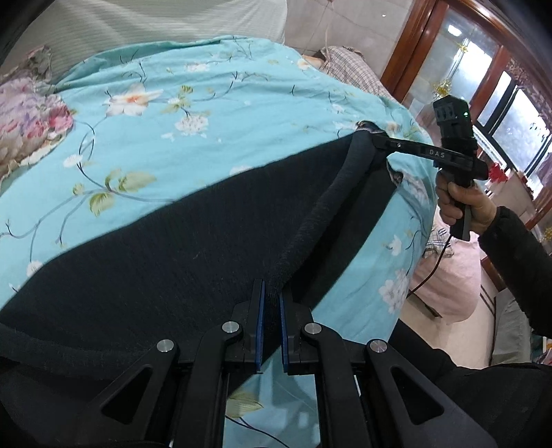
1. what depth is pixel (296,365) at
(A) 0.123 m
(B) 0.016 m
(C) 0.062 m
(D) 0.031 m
(C)
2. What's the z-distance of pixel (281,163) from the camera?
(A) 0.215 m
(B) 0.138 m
(A)
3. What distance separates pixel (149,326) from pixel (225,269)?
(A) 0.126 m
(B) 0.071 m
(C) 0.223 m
(B)
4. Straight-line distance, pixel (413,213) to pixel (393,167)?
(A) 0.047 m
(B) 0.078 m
(B)
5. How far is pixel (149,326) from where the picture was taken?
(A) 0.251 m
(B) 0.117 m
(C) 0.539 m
(B)
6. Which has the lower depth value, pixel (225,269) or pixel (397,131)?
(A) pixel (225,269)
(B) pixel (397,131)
(A)
